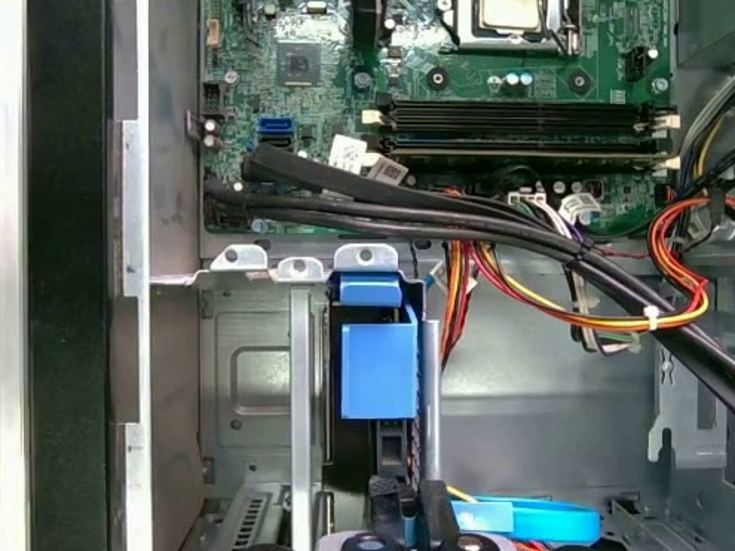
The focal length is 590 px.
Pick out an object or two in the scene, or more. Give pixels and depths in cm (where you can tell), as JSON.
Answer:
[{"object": "flat blue cable", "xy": [523, 517]}, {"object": "disk", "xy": [377, 352], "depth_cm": 16.1}]

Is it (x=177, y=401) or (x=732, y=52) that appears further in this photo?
(x=732, y=52)

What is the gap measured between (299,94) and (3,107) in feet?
0.522

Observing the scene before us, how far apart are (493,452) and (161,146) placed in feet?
0.753

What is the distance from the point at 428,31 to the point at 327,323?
0.201 metres

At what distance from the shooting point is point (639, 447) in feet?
1.068

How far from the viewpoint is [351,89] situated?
0.302 m

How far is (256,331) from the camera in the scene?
314mm

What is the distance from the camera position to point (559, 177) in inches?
11.86

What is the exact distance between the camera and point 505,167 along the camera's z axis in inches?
10.73

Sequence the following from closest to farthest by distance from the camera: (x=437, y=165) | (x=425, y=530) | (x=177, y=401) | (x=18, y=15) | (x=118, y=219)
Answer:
(x=425, y=530)
(x=118, y=219)
(x=177, y=401)
(x=437, y=165)
(x=18, y=15)

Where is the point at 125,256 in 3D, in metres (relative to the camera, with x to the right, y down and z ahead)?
(-0.061, -0.005, 0.149)

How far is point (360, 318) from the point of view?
0.534 ft

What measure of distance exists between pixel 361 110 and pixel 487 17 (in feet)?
0.262

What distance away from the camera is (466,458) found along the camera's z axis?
1.052ft

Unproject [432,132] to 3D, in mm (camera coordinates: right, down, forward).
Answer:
(33, -72, 294)

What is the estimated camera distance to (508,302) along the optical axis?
1.059ft

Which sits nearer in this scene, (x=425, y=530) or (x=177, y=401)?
(x=425, y=530)
